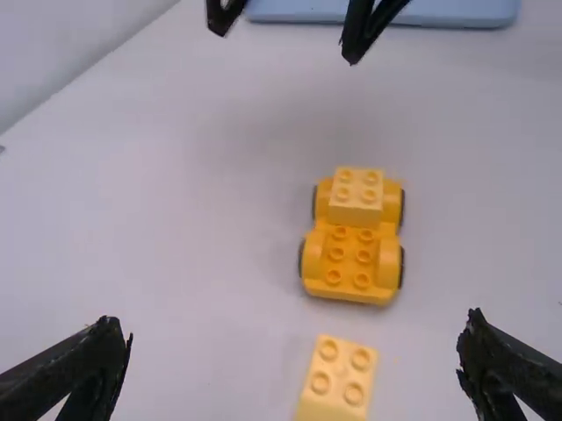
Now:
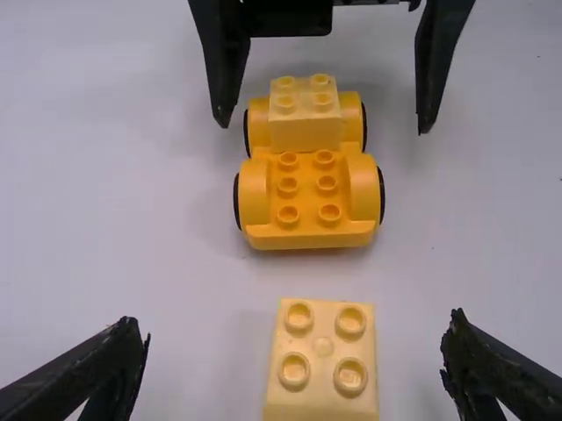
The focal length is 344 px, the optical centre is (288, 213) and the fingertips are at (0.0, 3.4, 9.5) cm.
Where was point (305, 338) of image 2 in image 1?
[331, 364]
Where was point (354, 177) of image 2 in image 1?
[382, 256]
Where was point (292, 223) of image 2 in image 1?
[335, 283]
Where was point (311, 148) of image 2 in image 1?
[358, 225]
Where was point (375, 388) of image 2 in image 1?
[368, 405]
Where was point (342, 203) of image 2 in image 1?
[371, 274]
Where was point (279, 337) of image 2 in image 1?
[315, 359]
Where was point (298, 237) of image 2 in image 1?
[338, 292]
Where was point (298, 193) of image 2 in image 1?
[343, 260]
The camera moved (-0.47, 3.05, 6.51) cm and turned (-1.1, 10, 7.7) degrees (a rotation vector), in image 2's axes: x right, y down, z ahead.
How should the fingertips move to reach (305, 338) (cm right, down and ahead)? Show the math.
Match in image 1: (331, 364)
Lens distortion: small
Without the rotation = (331, 364) rotated by (1.1, -10, -7.7) degrees = (290, 352)
Parallax in x = 290 - 305 = -15 px
Pixels from centre = 290 - 288 = 2 px
Depth = (focal length * move right - pixels from centre * move ahead) / parallax = (344 * (-0.47) - 2 * 6.51) / (-15) = (-161.68 - 13.02) / (-15) = -174.7 / (-15) = 11.6 cm
Right of the camera = (x - centre x) * depth / focal length = (305 - 288) * 11.6 / 344 = 0.6 cm
Down from the camera = (y - centre y) * depth / focal length = (338 - 213) * 11.6 / 344 = 4.2 cm
Offset = (right, down, depth) - fingertips = (0.6, 4.2, 11.6) - (0.0, 3.4, 9.5) = (0.6, 0.8, 2.1) cm
Between the fingers? no
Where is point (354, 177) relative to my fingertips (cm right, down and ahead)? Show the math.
Match in image 1: (382, 256)
Lens distortion: small
Without the rotation = (382, 256) rotated by (1.1, -10, -7.7) degrees = (324, 239)
Parallax in y = 239 - 177 = 62 px
Pixels from centre = 239 - 213 = 26 px
Depth = (focal length * move down - pixels from centre * move ahead) / parallax = (344 * 3.05 - 26 * 6.51) / 62 = (1049.2 - 169.26) / 62 = 879.94 / 62 = 14.2 cm
Right of the camera = (x - centre x) * depth / focal length = (354 - 288) * 14.2 / 344 = 2.7 cm
Down from the camera = (y - centre y) * depth / focal length = (177 - 213) * 14.2 / 344 = -1.5 cm
Offset = (right, down, depth) - fingertips = (2.7, -1.5, 14.2) - (0.0, 3.4, 9.5) = (2.7, -4.9, 4.7) cm
Between the fingers? no
